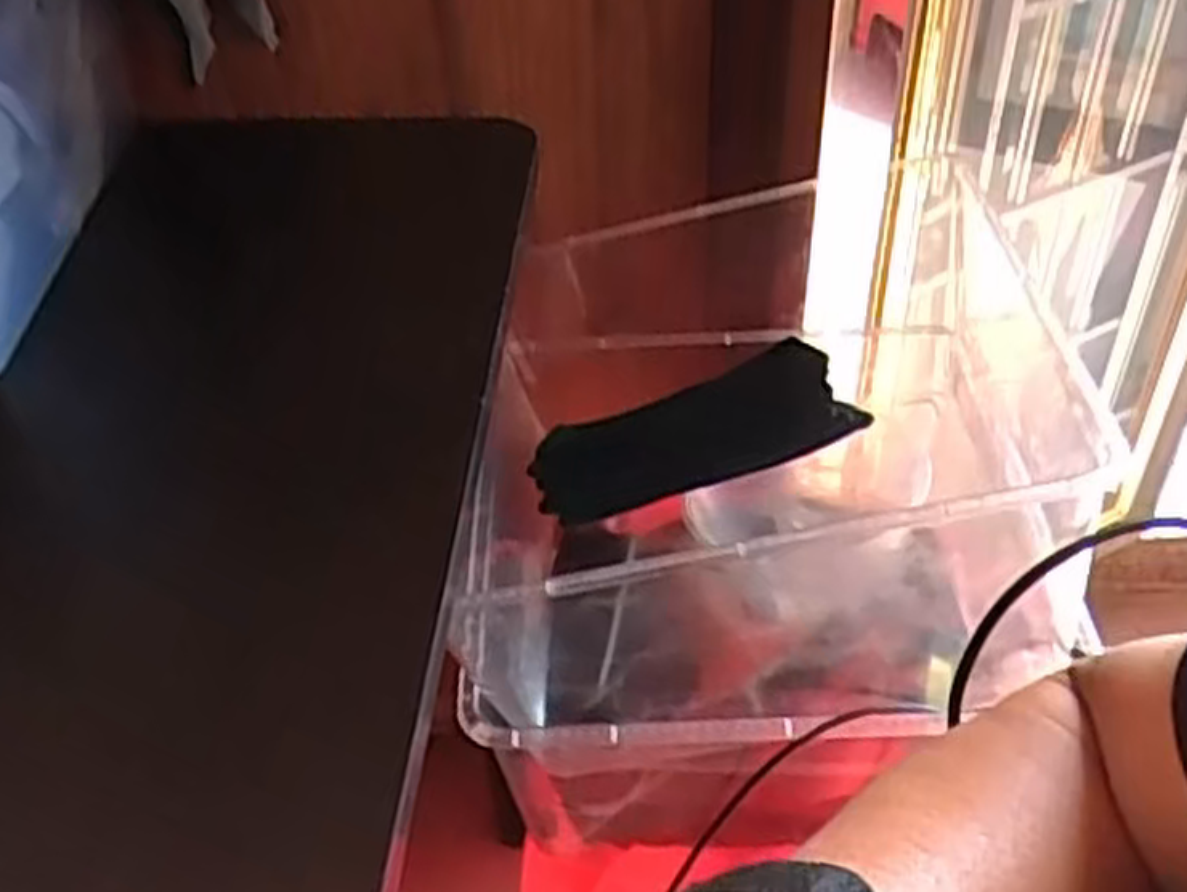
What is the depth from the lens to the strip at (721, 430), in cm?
72.6
